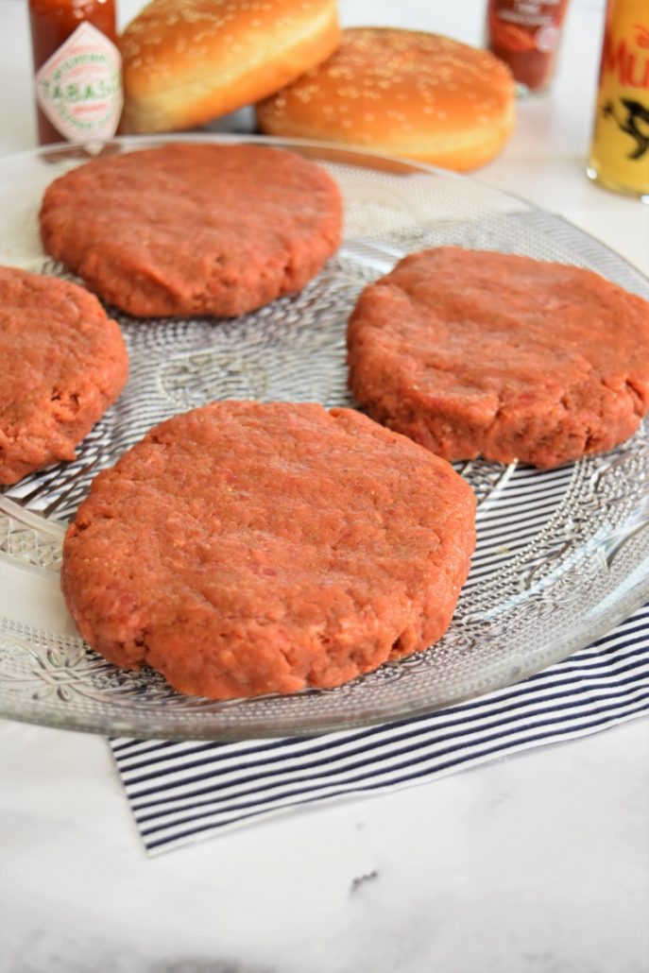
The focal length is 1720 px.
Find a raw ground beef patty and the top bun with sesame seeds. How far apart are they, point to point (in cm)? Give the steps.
Raw ground beef patty: pixel (266, 550), depth ~ 46.7 cm
Top bun with sesame seeds: pixel (401, 99), depth ~ 65.3 cm
Offset across the image ~ 17.0 cm
Depth offset = 65.3 - 46.7 = 18.6 cm
Total distance = sqrt(offset across the image**2 + depth offset**2) = sqrt(17.0**2 + 18.6**2) = 25.2 cm
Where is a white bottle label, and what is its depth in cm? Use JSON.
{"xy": [83, 87], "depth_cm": 62.7}
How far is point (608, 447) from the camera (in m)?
0.53
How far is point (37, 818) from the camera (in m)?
0.45
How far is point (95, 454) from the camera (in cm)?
52.7
